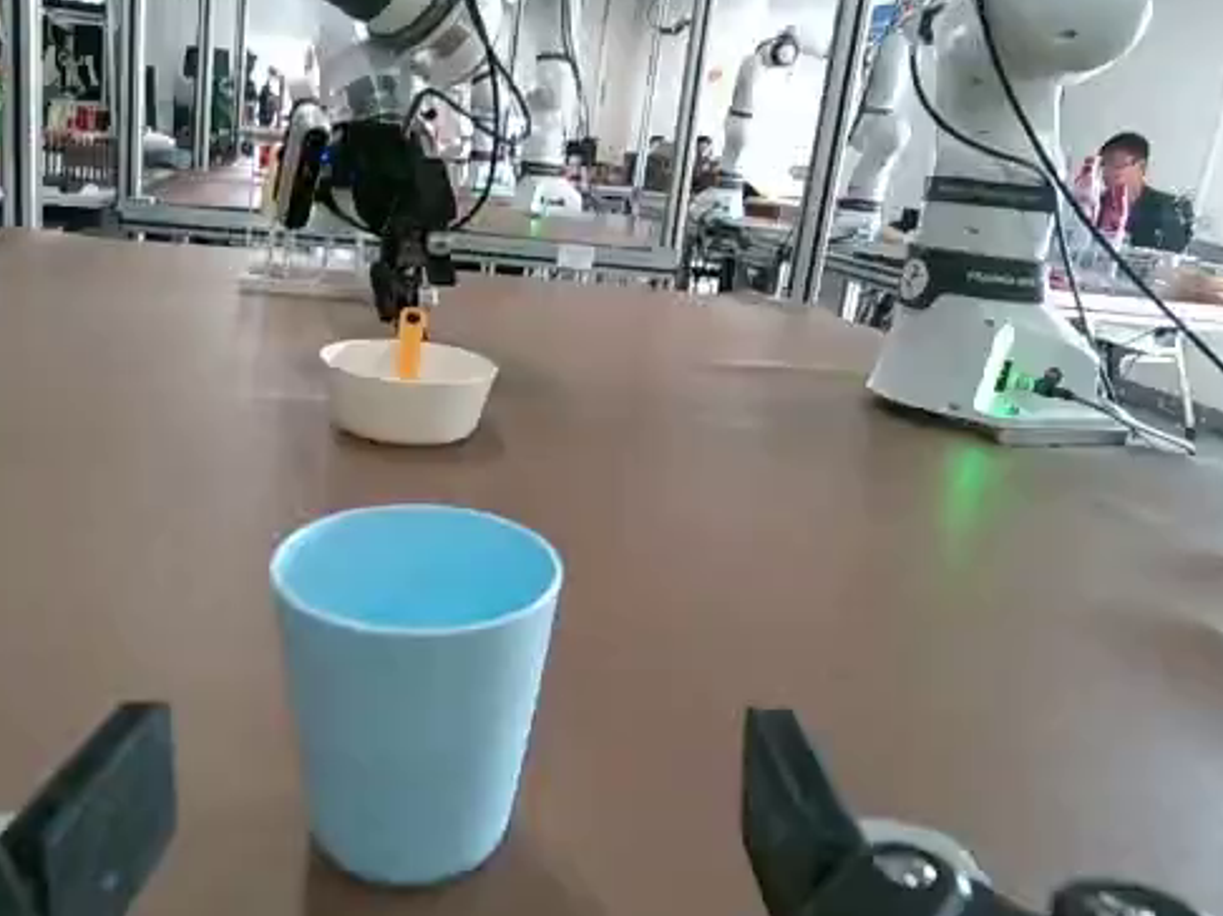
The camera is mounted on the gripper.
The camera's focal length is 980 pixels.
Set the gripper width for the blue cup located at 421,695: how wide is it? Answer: 64 mm
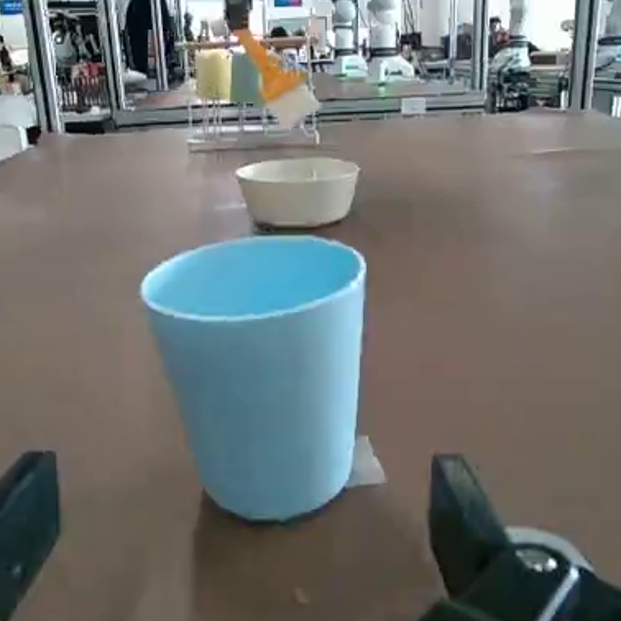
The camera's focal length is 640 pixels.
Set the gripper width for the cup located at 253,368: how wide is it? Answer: 66 mm
